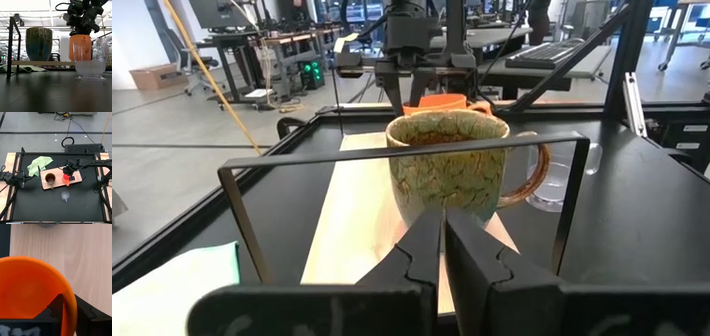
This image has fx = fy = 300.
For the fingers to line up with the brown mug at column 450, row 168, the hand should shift 1.6 centimetres right.
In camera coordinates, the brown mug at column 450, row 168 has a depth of 21.4 centimetres.
